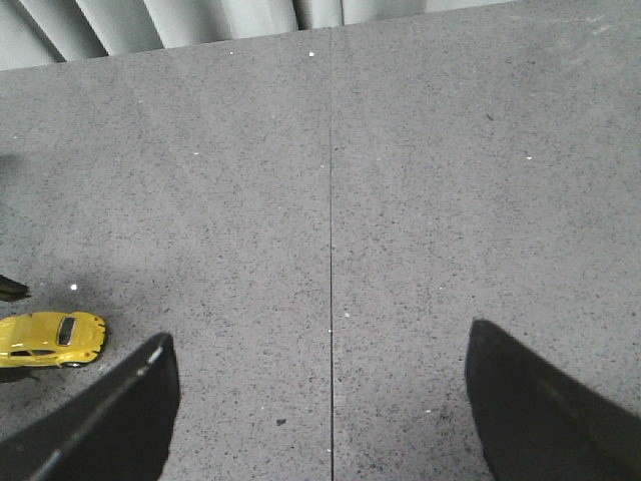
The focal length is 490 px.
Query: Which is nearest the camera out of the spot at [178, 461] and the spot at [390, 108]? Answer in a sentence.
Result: The closer one is the spot at [178, 461].
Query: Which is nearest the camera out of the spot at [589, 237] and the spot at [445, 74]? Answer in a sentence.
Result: The closer one is the spot at [589, 237].
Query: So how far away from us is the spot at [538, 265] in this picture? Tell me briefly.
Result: Looks like 42.0 cm.
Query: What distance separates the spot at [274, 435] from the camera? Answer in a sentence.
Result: It's about 37.9 cm away.
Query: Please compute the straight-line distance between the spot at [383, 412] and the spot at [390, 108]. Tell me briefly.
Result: Somewhere around 32.4 cm.
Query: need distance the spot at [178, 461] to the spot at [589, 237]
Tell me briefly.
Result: Straight line: 38.2 cm.
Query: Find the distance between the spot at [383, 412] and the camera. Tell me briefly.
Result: Maybe 37.5 cm.
